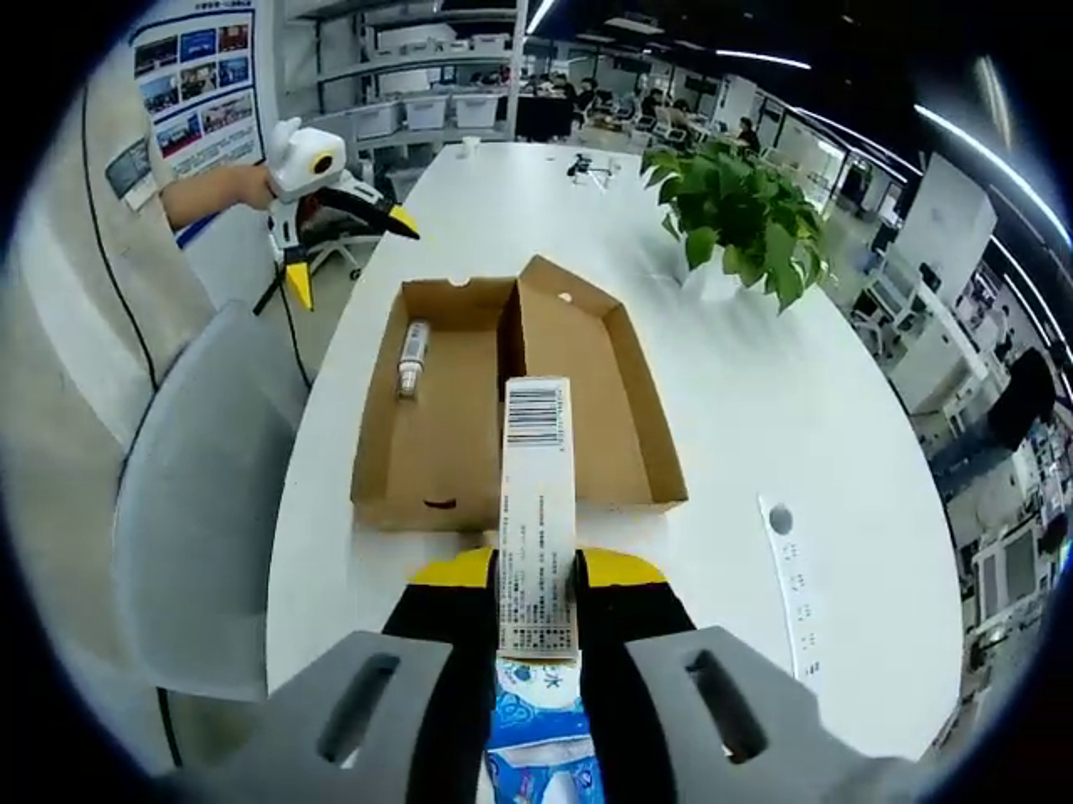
the white carton breadth:
2.7 centimetres
the open shoe box depth (from camera):
42.8 centimetres
